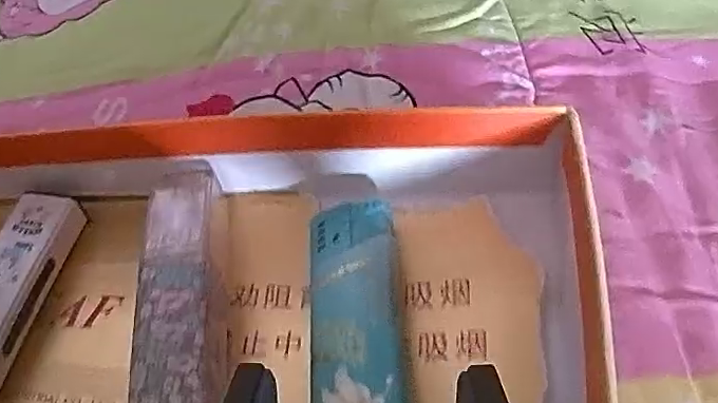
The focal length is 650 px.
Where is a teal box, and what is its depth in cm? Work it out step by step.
Pixel: (358, 337)
Edges: (310, 357), (408, 357)
Span in the image = 408 - 310 = 98 px
Actual span: about 2.3 cm
Distance = focal length * actual span / span in the image = 650 * 2.3 / 98 = 15.3 cm
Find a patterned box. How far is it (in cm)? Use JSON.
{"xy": [173, 315], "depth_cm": 15.1}
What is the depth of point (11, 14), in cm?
29.9
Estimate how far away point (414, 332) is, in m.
0.161
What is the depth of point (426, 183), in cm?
17.9
